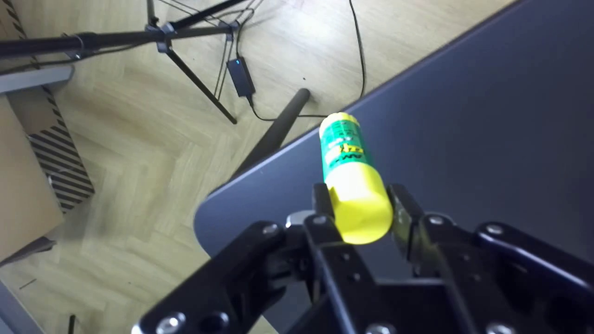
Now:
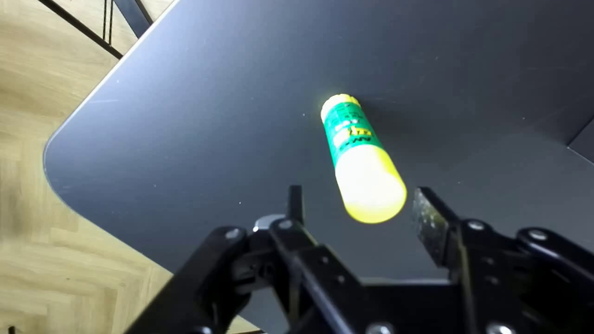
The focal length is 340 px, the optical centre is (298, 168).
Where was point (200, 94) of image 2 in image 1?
hidden
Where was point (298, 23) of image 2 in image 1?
[390, 158]
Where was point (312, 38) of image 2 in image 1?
[398, 168]
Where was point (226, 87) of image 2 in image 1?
hidden
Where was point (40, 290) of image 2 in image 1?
[105, 288]
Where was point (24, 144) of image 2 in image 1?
[128, 163]
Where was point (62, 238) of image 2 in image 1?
[135, 246]
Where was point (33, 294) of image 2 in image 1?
[98, 290]
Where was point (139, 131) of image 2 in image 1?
[265, 206]
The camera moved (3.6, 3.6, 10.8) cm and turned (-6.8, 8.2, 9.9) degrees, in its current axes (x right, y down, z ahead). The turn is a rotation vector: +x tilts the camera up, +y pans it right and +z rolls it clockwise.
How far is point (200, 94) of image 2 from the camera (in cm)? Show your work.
Match in image 1: hidden, so can't triangulate
Depth by eye ≈ 24.9 cm
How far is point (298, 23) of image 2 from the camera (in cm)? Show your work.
Match in image 1: (390, 158)
Lens distortion: small
Without the rotation = (390, 158) rotated by (6.8, -8.2, -9.9) degrees = (334, 107)
Shift in y = 107 - 23 = 84 px
Pixels from centre = 107 - 168 = -61 px
Depth = (focal length · move down - pixels from centre · move ahead) / shift = (340 · 3.6 - (-61) · 10.8) / 84 = (1224 - (-658.8)) / 84 = 1882.8 / 84 = 22.4 cm
